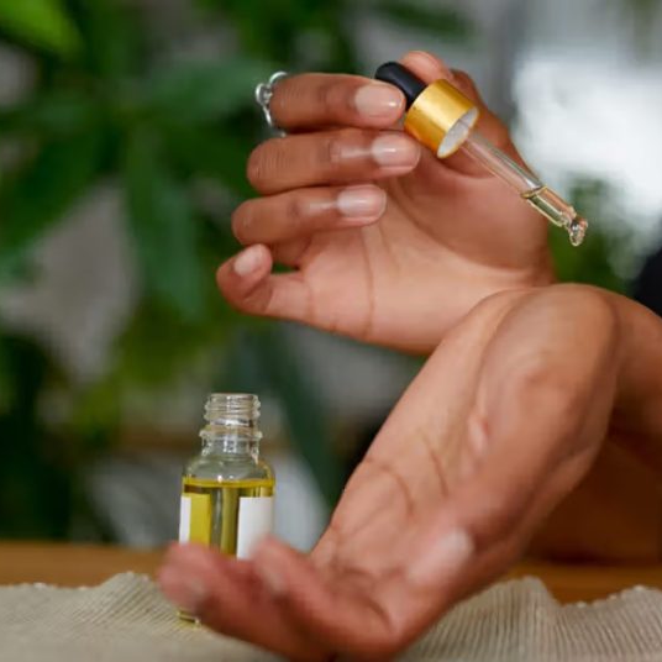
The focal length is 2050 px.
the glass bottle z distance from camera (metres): 0.637
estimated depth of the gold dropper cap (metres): 0.625
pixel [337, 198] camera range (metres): 0.653
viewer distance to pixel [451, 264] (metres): 0.687
